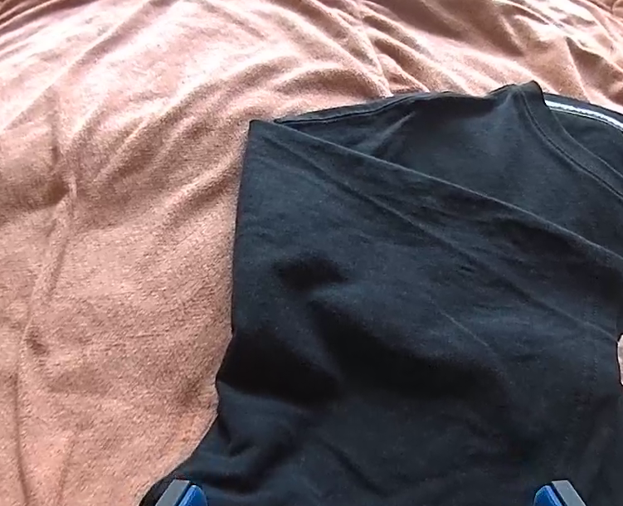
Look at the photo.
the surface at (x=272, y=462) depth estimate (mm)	164
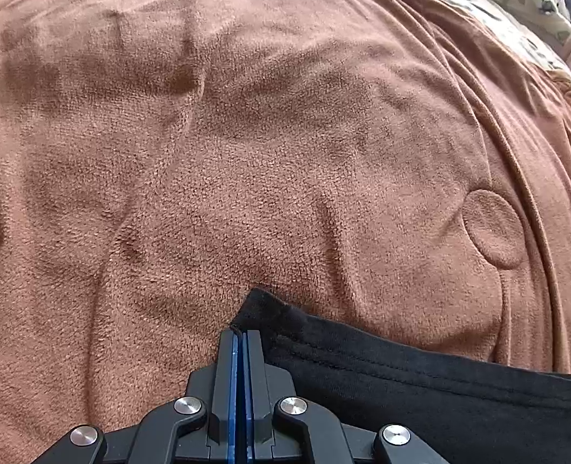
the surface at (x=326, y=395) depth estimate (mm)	113
